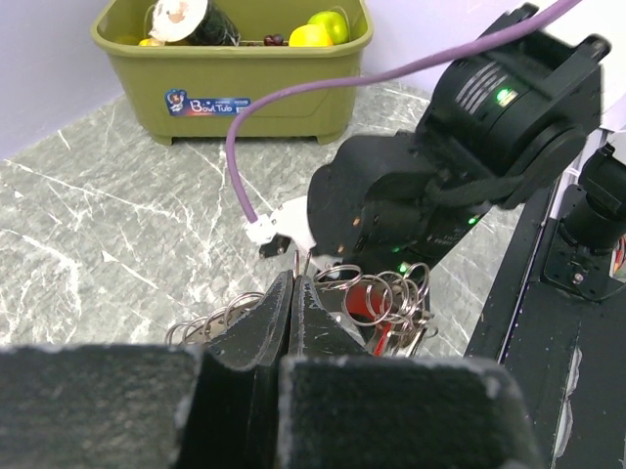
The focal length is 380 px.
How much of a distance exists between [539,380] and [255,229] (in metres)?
0.33

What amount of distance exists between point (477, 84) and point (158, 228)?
425 millimetres

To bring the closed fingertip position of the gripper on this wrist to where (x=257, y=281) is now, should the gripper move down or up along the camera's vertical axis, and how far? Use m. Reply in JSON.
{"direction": "down", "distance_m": 0.036}

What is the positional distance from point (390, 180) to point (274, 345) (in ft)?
0.45

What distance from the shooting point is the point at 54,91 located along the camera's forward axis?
61.3 cm

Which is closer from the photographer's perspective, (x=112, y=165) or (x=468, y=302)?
(x=468, y=302)

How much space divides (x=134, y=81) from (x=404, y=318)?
1.550 feet

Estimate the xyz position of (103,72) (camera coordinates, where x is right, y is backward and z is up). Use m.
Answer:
(-0.367, -0.667, 0.289)

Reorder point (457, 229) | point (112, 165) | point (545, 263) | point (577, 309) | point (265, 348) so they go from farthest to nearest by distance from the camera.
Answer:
point (112, 165)
point (545, 263)
point (577, 309)
point (457, 229)
point (265, 348)

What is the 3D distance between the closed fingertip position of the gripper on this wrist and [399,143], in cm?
11.7

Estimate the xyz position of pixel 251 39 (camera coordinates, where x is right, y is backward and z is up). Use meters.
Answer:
(-0.113, -0.715, 0.371)

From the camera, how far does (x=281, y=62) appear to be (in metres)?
0.49

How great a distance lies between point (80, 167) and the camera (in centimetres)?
57.9

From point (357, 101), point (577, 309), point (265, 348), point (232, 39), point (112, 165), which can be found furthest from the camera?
point (357, 101)

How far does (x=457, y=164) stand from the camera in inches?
8.83

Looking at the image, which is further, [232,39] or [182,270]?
[232,39]

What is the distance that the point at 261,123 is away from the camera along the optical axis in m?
0.58

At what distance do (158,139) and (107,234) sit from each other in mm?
191

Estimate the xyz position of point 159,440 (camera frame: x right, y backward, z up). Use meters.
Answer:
(-0.012, -0.030, -0.016)

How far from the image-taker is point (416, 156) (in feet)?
0.71

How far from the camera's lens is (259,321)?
3.78 inches

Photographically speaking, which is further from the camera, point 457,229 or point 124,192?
point 124,192

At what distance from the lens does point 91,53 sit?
0.63m

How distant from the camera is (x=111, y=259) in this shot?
47.5 centimetres

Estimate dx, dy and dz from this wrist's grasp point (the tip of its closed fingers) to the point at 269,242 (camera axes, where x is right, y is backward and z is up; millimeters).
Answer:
(-29, -164, 13)

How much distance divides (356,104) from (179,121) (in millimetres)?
320

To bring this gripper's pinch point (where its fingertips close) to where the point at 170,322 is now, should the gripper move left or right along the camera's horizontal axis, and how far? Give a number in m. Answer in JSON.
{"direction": "left", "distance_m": 0.150}
